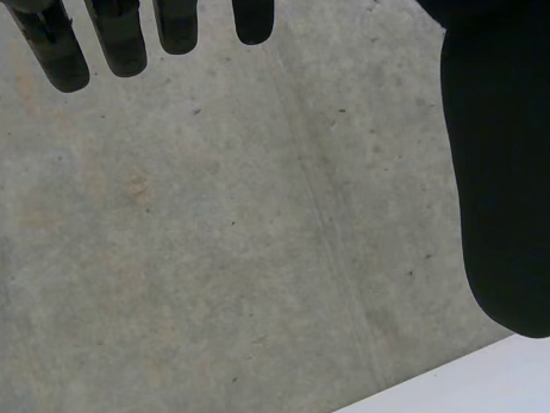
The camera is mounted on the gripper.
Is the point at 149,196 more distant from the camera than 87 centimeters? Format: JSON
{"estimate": false}
